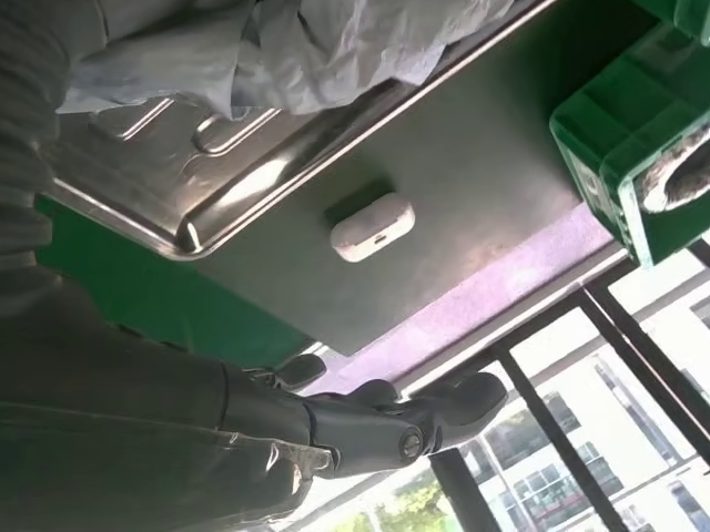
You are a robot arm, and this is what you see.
Query: The small white case at (373, 227) is further than the tray at (244, 194) by how much?
Result: 0.160 meters
Query: How far from the small white case at (373, 227) is the tray at (244, 194)?
Result: 0.182 meters
Query: Find out if the point at (624, 379) is farther than 6 meters from the camera
(yes/no)
Result: no
Query: How far back from the lens is the point at (549, 378)?
Result: 2.537 meters
Query: What's the distance to the point at (650, 478) from the camera position?
Result: 2.180 meters
